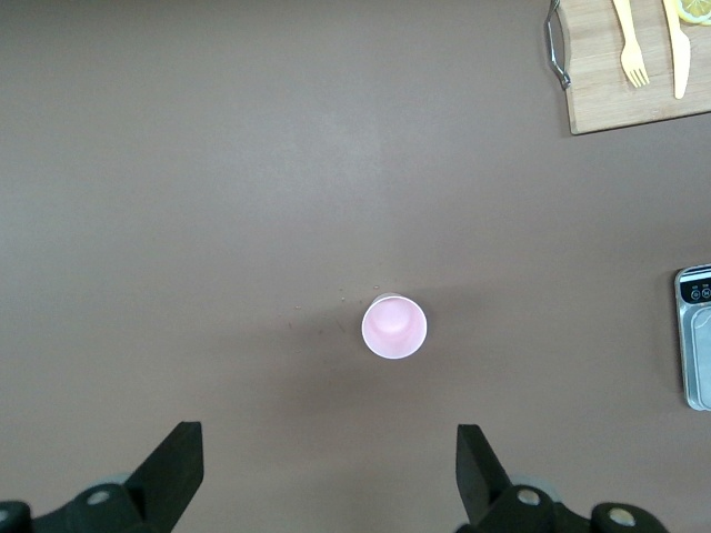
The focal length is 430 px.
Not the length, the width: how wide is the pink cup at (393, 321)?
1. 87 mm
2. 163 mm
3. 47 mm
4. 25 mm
1

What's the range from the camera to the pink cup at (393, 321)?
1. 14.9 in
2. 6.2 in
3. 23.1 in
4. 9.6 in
3

